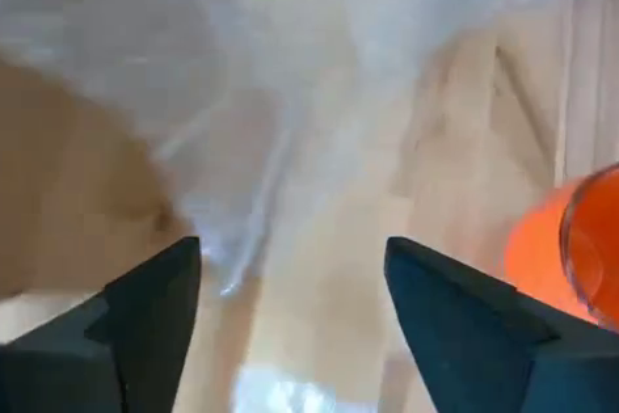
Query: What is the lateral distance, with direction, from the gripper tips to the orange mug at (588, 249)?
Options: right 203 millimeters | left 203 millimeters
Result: right 203 millimeters
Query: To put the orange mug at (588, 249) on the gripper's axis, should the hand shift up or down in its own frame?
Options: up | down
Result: down
